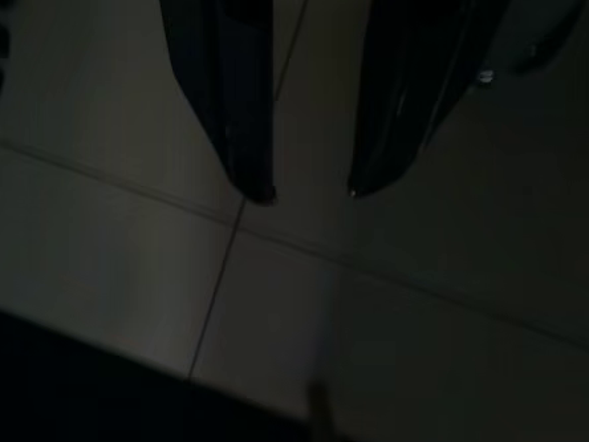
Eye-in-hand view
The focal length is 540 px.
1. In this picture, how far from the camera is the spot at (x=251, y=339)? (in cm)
The spot at (x=251, y=339) sits about 72.5 centimetres away.
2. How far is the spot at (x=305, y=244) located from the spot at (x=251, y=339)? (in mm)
Close to 151 millimetres.
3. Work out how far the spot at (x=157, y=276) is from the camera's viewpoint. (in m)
Maybe 0.719 metres.
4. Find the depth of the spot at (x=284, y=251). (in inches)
Close to 29.8 inches.
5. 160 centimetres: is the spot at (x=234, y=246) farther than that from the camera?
no
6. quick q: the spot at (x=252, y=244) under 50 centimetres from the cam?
no
